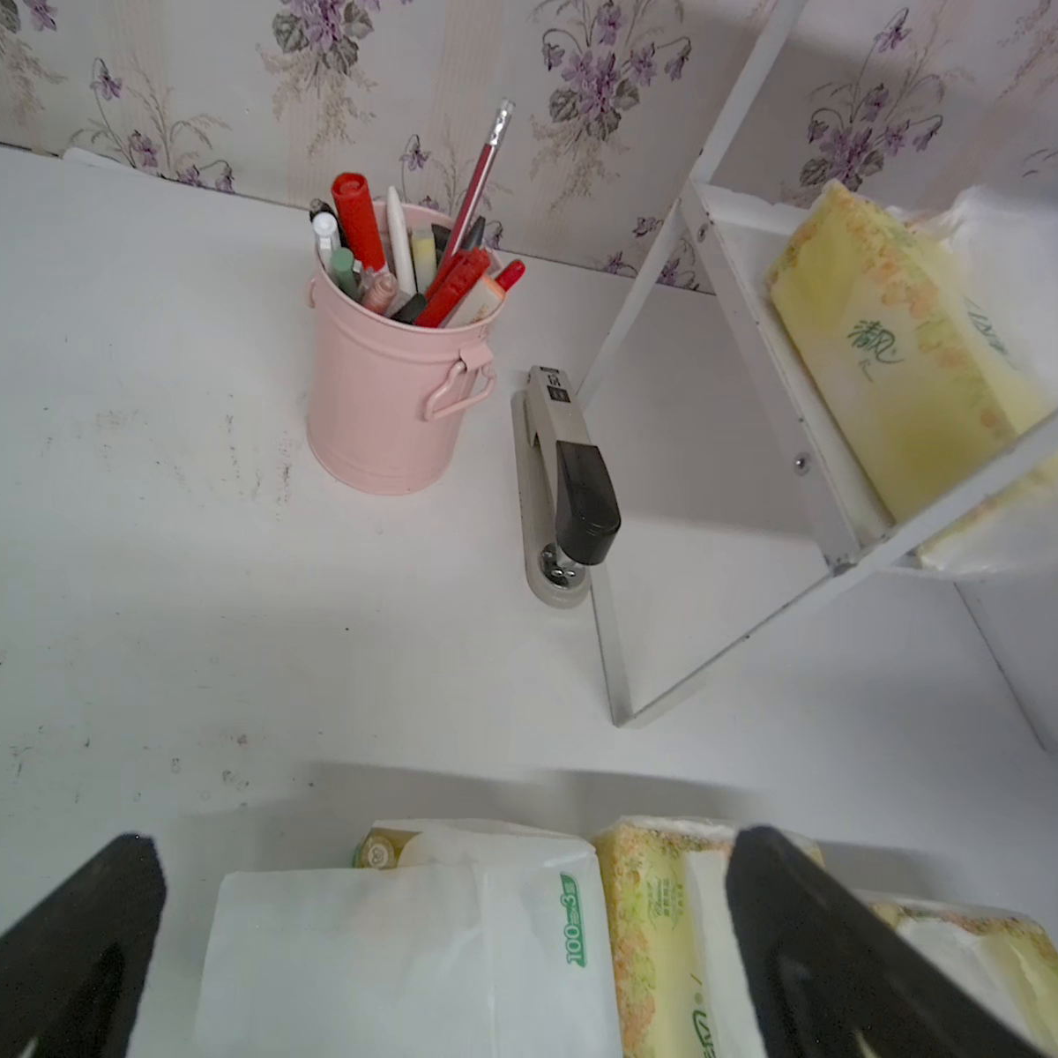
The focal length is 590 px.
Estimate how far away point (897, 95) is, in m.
0.481
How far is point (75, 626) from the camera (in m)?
0.272
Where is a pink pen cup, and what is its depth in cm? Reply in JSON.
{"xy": [398, 376], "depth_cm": 28.0}
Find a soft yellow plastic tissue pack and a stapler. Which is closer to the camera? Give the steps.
Soft yellow plastic tissue pack: pixel (932, 402), depth ≈ 16.7 cm
Stapler: pixel (568, 501), depth ≈ 30.6 cm
Depths: 16.7 < 30.6
Answer: soft yellow plastic tissue pack
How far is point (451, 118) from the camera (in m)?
0.470
